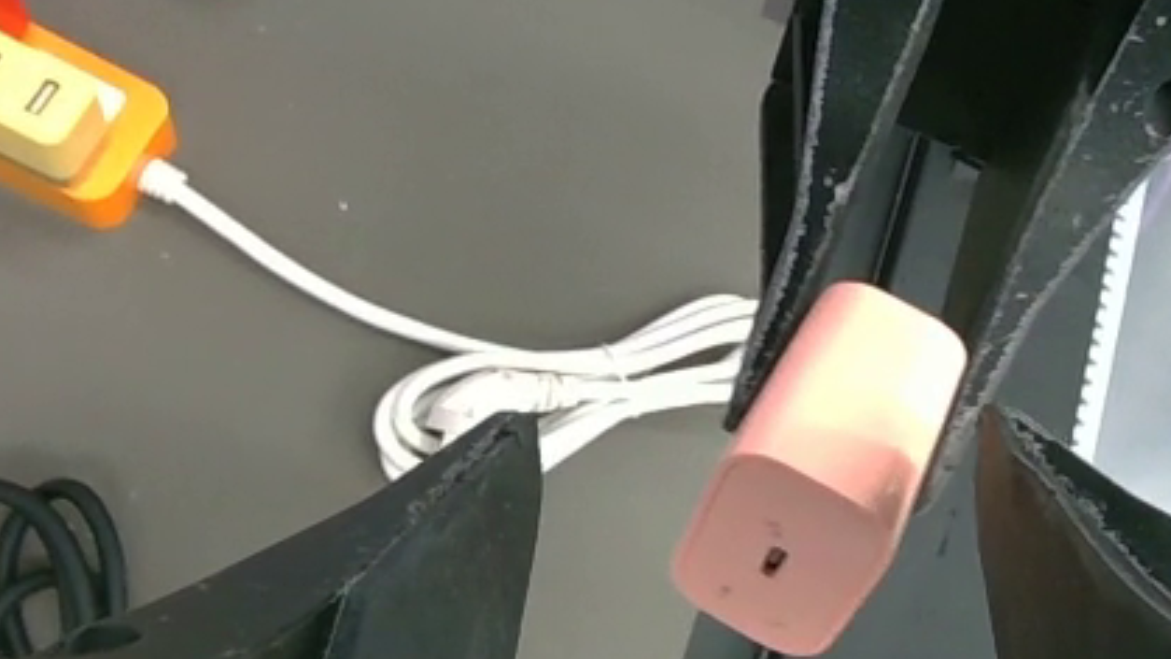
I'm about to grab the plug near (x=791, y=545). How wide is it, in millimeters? 26
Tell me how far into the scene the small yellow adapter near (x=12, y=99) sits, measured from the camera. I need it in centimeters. 32.7
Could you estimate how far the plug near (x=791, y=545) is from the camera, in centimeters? 15.5
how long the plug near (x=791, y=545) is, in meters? 0.057
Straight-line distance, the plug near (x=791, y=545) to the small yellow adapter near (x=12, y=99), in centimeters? 30.0
